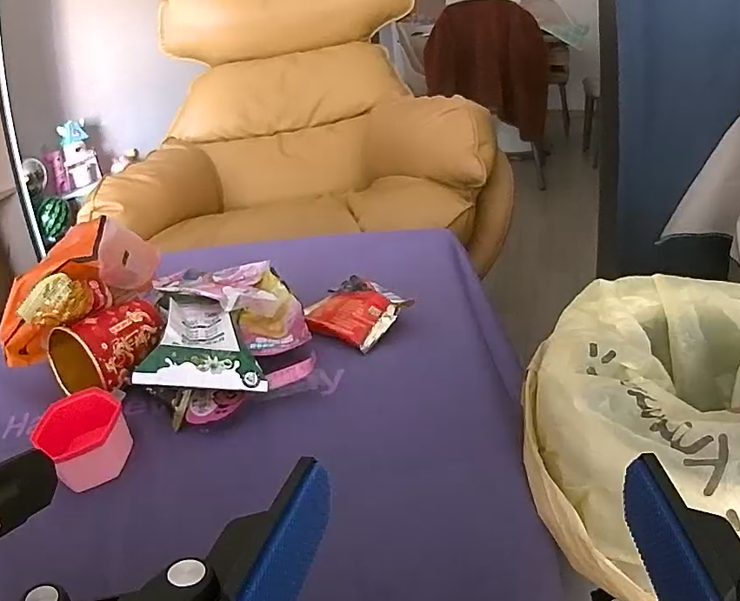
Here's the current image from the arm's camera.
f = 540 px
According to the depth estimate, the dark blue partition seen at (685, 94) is 558 mm from the camera.
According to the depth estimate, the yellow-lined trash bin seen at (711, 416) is 216 mm from the camera.
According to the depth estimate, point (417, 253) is 550 mm from the camera.
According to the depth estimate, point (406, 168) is 890 mm from the camera.
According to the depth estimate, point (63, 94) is 2129 mm from the camera.
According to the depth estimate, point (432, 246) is 562 mm from the camera.
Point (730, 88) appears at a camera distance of 529 mm.
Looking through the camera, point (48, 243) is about 1874 mm away.
